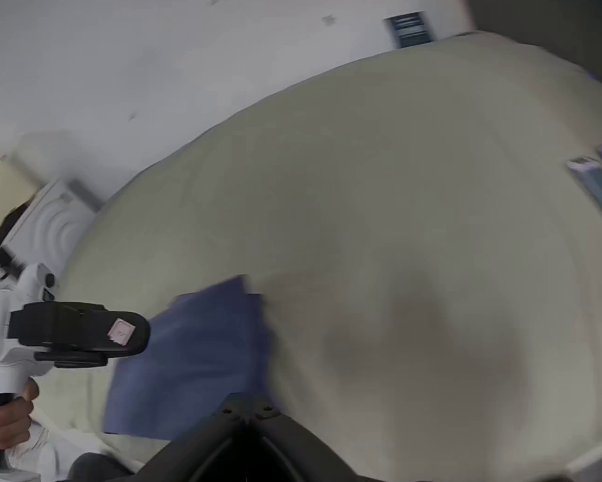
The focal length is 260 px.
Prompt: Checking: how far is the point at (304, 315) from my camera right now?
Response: 0.255 metres

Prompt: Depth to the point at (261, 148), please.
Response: 0.568 metres

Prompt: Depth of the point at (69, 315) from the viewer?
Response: 0.148 metres

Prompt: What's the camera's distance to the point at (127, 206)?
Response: 0.828 metres

